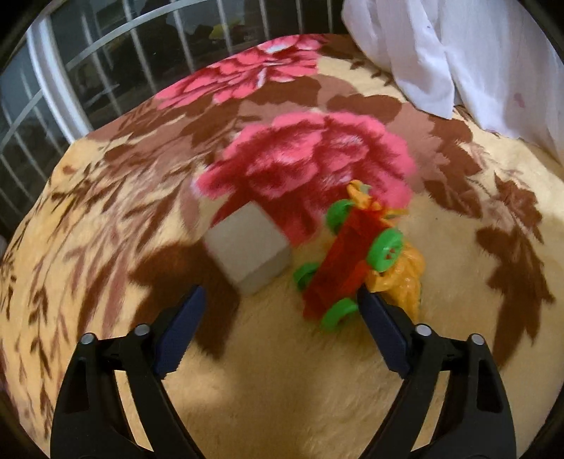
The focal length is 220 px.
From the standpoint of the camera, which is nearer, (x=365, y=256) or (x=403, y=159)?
(x=365, y=256)

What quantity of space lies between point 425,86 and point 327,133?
197mm

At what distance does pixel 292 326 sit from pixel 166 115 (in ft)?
1.138

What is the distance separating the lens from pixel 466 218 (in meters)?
0.132

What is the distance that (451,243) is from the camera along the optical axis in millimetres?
123

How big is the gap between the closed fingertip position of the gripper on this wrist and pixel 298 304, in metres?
0.016

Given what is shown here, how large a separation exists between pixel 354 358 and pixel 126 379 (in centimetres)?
15.4

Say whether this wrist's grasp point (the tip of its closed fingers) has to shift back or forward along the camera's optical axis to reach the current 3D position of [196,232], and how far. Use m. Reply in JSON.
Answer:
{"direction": "forward", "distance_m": 0.022}

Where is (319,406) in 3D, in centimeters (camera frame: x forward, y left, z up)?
(8.3, -1.9, -9.1)

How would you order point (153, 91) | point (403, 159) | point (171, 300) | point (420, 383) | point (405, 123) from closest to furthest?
point (420, 383), point (171, 300), point (403, 159), point (405, 123), point (153, 91)

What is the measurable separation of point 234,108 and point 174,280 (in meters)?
0.230

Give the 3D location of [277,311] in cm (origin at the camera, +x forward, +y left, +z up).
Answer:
(12.0, 0.3, -4.8)

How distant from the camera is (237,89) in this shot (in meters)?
0.280

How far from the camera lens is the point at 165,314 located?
8.0 centimetres

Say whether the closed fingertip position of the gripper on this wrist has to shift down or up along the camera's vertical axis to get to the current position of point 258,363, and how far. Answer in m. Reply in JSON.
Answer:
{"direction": "down", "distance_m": 0.039}

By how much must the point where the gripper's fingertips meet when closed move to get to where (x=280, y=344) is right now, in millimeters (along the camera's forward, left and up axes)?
(-21, 1, -29)

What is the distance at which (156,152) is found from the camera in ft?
0.732

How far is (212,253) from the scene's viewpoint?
10.8 cm

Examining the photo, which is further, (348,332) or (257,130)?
(257,130)

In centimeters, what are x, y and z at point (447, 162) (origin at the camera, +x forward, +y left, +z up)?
(17.1, -17.0, 7.0)

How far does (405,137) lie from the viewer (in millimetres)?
193

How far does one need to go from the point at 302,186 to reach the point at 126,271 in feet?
0.518

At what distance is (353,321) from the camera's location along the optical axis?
4.33 inches

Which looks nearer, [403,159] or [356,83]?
[403,159]

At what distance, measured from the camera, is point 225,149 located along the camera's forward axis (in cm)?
20.0

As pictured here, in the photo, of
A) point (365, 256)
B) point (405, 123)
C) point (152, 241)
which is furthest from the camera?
point (405, 123)

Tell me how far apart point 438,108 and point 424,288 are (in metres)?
0.263
